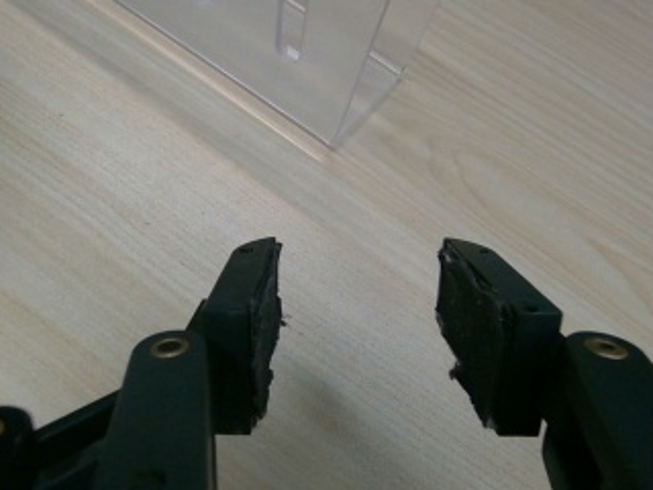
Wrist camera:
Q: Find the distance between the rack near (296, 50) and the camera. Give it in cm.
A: 15.3 cm.
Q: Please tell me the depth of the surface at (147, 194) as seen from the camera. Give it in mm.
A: 151 mm.
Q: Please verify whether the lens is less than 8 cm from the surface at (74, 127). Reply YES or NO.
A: NO.
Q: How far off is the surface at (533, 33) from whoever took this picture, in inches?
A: 10.3 in.
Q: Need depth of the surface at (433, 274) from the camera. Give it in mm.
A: 165 mm.
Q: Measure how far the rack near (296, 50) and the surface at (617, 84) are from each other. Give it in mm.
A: 208 mm.
